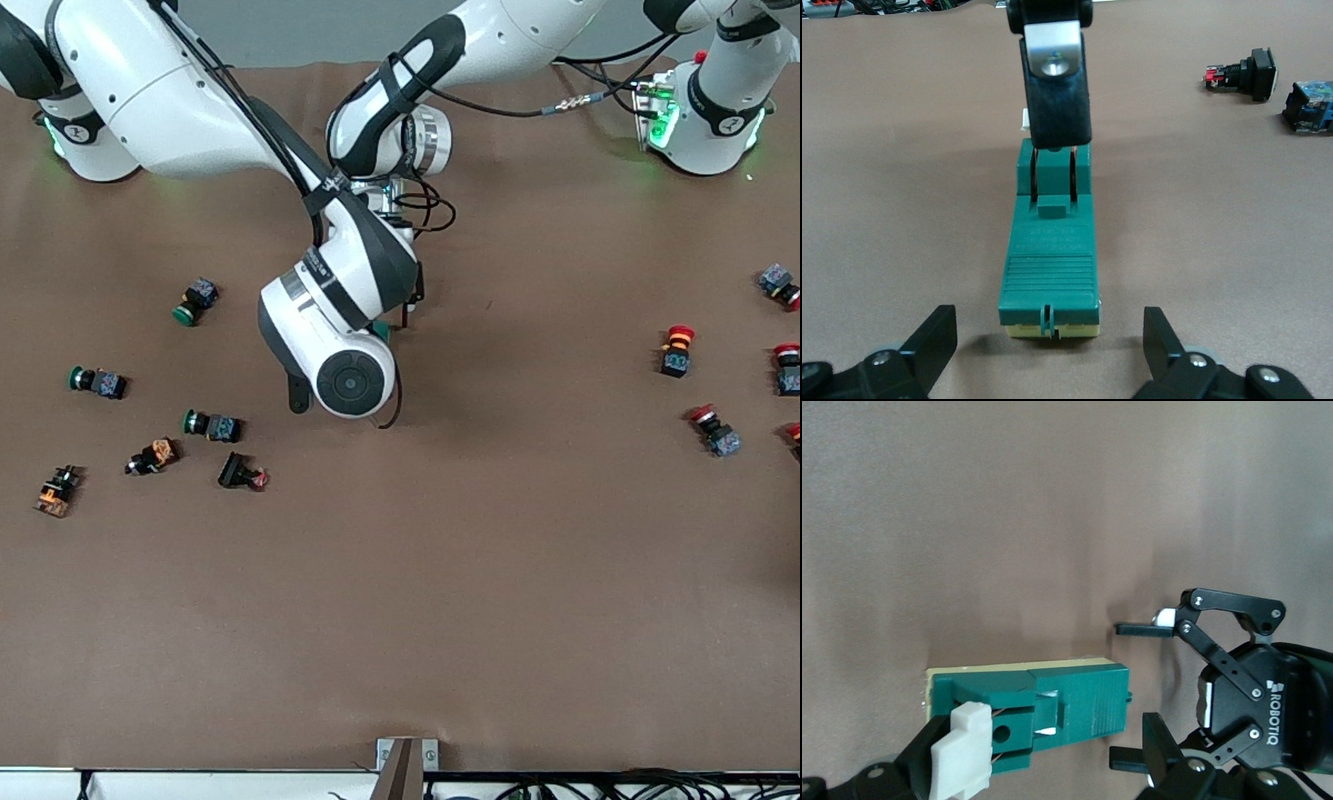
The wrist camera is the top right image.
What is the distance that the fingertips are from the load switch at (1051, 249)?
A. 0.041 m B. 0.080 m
A. 0.041 m
